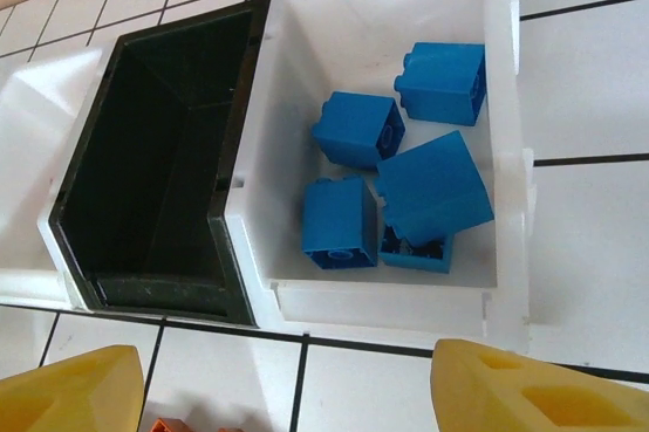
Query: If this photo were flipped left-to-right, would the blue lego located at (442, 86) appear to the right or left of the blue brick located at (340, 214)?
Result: Left
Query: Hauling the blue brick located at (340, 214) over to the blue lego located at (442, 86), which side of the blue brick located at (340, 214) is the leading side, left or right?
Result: Right
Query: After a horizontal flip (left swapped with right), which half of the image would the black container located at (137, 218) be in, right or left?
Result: Right
